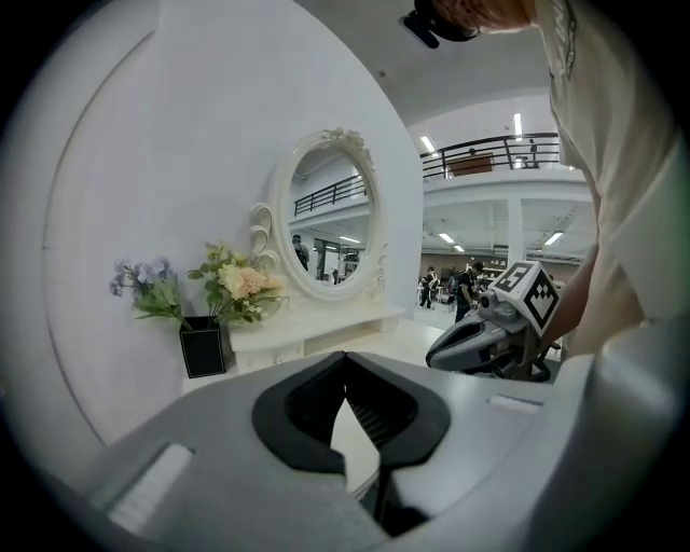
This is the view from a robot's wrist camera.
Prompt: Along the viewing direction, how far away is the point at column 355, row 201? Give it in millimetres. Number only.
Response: 737

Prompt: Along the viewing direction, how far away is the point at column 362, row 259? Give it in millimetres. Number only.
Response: 800

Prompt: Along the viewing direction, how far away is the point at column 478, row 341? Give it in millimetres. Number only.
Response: 157

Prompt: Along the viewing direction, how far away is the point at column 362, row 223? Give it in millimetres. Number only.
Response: 790

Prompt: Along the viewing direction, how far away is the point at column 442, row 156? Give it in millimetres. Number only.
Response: 2722

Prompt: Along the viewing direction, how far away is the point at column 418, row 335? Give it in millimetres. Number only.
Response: 685

